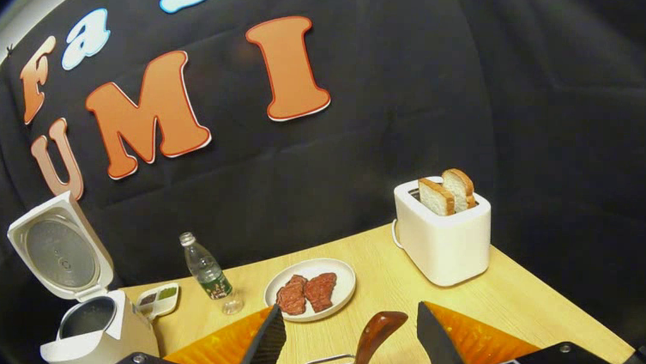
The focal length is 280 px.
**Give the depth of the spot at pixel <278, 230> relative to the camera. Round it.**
30 inches.

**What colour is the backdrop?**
Black

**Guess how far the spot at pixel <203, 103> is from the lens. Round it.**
24 inches.

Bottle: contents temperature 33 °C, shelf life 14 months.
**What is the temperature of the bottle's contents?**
33 °C

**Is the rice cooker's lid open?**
Yes, the rice cooker's lid is open.

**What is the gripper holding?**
Nothing

